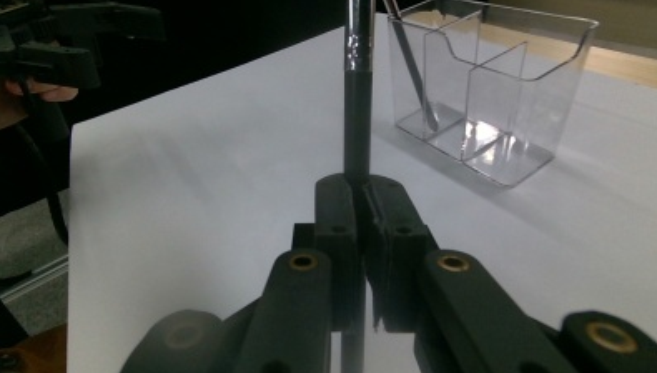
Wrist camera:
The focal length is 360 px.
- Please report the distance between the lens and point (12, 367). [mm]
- 285 mm
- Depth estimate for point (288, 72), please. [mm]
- 481 mm
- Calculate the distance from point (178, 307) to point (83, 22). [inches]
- 9.1 in
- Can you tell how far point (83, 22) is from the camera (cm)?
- 27.6 cm
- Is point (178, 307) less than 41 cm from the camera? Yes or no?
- Yes
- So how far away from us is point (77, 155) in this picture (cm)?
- 40.9 cm
